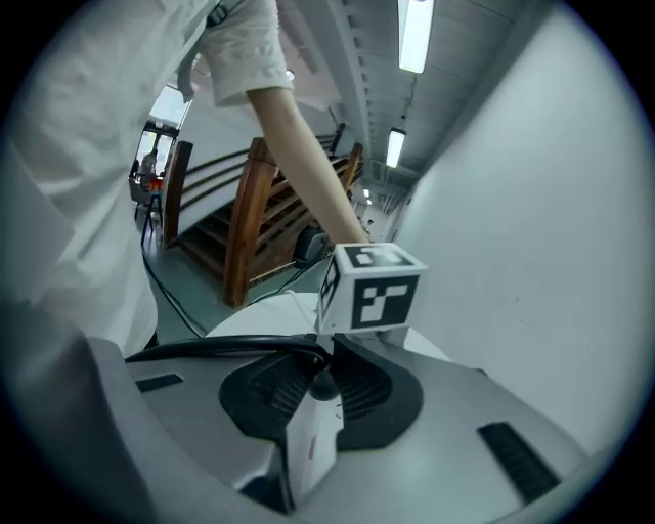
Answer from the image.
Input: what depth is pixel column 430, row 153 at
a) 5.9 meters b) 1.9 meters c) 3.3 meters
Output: b)
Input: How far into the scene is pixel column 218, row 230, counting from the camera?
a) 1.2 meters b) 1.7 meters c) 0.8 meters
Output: b)
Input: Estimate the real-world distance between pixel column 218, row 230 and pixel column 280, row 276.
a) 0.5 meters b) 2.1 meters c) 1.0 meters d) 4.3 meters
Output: c)
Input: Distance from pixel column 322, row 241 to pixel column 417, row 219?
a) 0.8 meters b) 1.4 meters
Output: b)
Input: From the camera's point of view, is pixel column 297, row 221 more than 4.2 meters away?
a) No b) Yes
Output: a)
